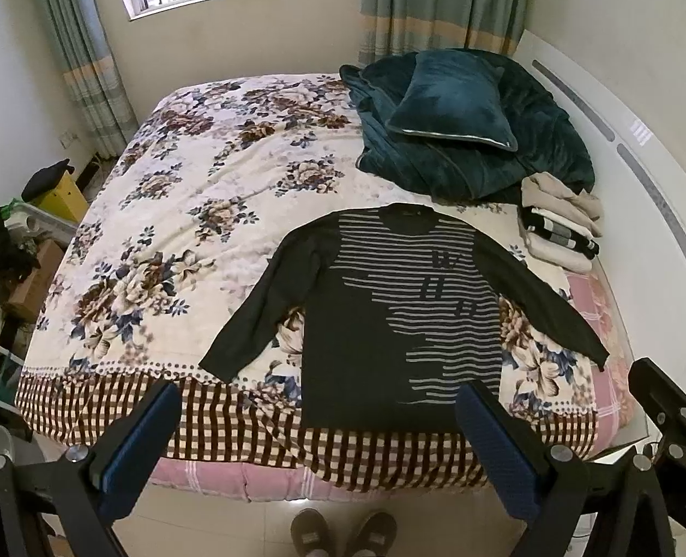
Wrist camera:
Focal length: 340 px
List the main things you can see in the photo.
Bed, floral blanket, sweater, pillow, teal bedding, folded clothes, curtains, robot grippers, shoes
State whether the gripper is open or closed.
The grippers at the edges of the photo look open.
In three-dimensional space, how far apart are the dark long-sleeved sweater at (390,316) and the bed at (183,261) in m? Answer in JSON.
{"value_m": 0.618}
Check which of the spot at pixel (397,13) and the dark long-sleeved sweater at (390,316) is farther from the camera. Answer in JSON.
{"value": "spot at pixel (397,13)"}
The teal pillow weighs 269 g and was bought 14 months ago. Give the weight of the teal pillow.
269 g
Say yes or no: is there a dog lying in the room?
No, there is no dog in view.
